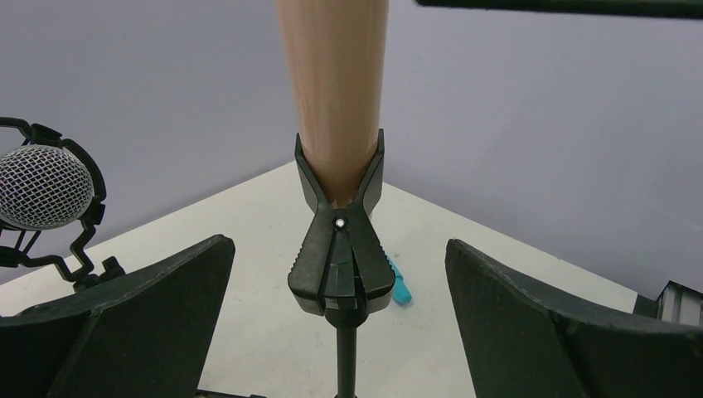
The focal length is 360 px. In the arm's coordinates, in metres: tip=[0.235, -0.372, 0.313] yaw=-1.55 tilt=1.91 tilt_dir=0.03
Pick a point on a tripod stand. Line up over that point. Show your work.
Tripod stand: pixel (340, 277)
Spot straight below the gripper: (337, 244)
Offset right in the picture ≈ 0.002 m
Offset up in the picture ≈ -0.022 m
Picture right, in the arm's axes = (cos(yaw), sin(yaw)) = (cos(-1.55), sin(-1.55)) = (0.021, -1.000)
Picture up, in the arm's axes = (-sin(yaw), cos(yaw)) = (1.000, 0.021)
Move = offset right × picture right + offset up × picture up = 0.002 × (0.021, -1.000) + (-0.022) × (1.000, 0.021) = (-0.022, -0.002) m
Goal = tip + move = (0.235, -0.372) + (-0.022, -0.002) = (0.213, -0.374) m
Distance to move = √((-0.022)² + (-0.002)²) = 0.022 m
Lined up before moving (within 0.02 m)? 0.022 ≥ 0.02, so no
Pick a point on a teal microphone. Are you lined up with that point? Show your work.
Teal microphone: pixel (404, 294)
Spot straight below the gripper: (337, 244)
Offset right in the picture ≈ 0.091 m
Offset up in the picture ≈ 0.242 m, after correcting for the viewing angle (in raw pixels, the point is below the landing spot)
Picture right, in the arm's axes = (cos(yaw), sin(yaw)) = (cos(-1.55), sin(-1.55)) = (0.021, -1.000)
Picture up, in the arm's axes = (-sin(yaw), cos(yaw)) = (1.000, 0.021)
Move = offset right × picture right + offset up × picture up = 0.091 × (0.021, -1.000) + 0.242 × (1.000, 0.021) = (0.244, -0.086) m
Goal = tip + move = (0.235, -0.372) + (0.244, -0.086) = (0.479, -0.458) m
Distance to move = √(0.244² + (-0.086)²) = 0.259 m
Lined up (within 0.02 m)? 0.259 ≥ 0.02, so no
